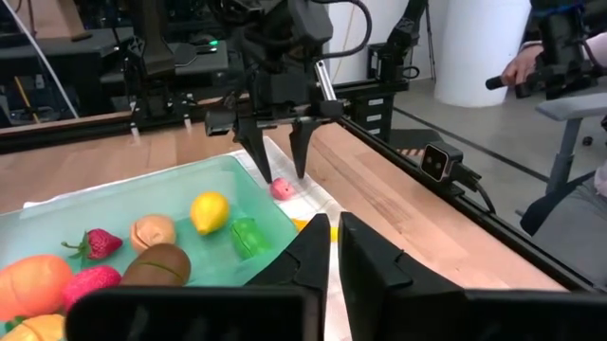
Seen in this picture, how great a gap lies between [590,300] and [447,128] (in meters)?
2.98

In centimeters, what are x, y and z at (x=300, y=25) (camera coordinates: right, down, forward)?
(-0.7, -17.2, 35.4)

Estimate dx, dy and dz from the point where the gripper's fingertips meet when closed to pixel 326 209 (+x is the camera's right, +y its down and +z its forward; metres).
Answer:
(0.015, 0.026, 0.272)

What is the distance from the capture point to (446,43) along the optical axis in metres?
3.12

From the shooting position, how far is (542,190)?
181.9cm

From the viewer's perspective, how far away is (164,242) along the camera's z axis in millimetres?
284

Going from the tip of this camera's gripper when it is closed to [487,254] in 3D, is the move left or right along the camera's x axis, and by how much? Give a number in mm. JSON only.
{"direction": "right", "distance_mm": 178}

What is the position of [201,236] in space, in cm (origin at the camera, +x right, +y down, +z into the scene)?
(-12.1, 7.2, 35.4)

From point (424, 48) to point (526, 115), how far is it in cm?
127.9

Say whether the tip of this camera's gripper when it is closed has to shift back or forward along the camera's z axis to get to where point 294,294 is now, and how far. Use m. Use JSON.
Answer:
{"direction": "back", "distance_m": 0.073}

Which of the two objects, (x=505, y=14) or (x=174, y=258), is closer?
(x=174, y=258)

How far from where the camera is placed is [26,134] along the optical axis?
629 mm

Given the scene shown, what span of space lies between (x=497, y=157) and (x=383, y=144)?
6.762ft

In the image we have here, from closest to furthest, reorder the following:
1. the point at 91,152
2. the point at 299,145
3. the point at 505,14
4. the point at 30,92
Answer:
the point at 299,145 < the point at 91,152 < the point at 30,92 < the point at 505,14

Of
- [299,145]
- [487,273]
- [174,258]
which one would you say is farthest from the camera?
[299,145]

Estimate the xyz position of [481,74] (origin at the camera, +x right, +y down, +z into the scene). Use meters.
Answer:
(1.725, -0.982, 3.004)

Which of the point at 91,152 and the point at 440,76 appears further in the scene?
the point at 440,76

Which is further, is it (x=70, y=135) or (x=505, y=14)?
(x=505, y=14)

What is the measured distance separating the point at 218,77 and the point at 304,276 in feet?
3.22

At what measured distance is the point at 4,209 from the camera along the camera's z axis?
422mm

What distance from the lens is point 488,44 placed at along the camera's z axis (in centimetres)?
285.4

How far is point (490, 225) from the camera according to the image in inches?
13.81

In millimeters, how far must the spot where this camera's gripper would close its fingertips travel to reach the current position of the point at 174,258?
211

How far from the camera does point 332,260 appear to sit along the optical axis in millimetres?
311

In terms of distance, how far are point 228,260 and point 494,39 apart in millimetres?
3383

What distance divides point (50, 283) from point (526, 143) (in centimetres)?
289.7

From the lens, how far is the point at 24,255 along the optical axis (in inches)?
11.94
